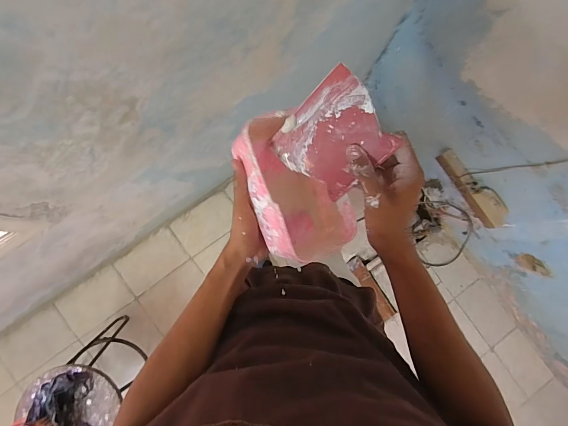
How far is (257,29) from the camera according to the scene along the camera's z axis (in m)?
0.616

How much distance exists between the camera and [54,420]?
36.86 inches

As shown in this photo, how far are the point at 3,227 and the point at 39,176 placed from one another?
18.8cm

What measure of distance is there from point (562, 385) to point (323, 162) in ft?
6.638

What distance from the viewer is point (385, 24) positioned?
40.28 inches

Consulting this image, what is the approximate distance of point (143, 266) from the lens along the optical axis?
4.948ft

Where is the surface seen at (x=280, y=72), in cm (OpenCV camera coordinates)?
(-0.9, -36.2, 83.3)

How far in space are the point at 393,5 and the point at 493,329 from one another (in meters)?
1.539

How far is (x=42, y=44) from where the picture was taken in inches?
14.49

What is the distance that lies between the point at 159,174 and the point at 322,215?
639 millimetres

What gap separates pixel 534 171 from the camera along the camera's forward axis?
981 millimetres

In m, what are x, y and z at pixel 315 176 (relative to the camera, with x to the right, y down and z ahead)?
(0.039, -0.044, 0.393)

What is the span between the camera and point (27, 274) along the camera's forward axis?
0.994 m

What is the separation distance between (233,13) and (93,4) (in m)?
0.228

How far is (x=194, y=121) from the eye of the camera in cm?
78.6

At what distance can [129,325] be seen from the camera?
1394 millimetres

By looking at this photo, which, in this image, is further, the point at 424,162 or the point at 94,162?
the point at 424,162

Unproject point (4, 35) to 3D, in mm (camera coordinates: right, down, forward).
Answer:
(-290, -184, 337)

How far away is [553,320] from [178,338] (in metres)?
1.649

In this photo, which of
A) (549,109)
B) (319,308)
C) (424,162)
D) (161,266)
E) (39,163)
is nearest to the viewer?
(319,308)

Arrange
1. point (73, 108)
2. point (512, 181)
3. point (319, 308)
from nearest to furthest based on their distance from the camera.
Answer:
point (319, 308) < point (73, 108) < point (512, 181)

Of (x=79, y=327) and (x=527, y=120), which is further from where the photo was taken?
(x=79, y=327)

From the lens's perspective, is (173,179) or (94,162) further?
(173,179)
